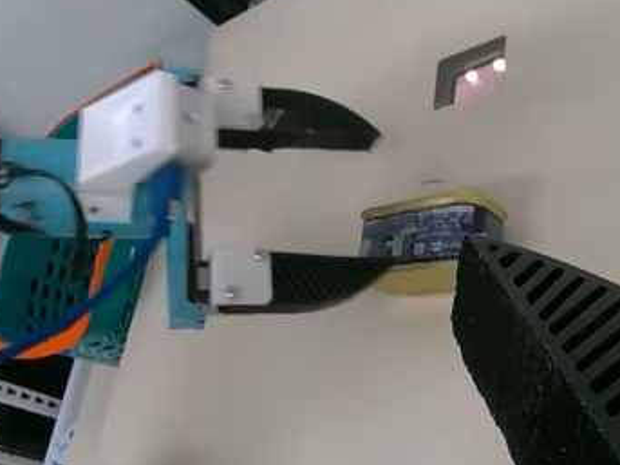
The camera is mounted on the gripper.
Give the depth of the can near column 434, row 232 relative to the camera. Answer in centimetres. The can near column 434, row 232 sits about 47.4 cm away.
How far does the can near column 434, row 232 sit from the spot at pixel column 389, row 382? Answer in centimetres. ~11.7 cm
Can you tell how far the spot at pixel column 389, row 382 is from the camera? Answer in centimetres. It's 51.3 cm away.
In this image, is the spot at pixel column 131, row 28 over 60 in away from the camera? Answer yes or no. No.
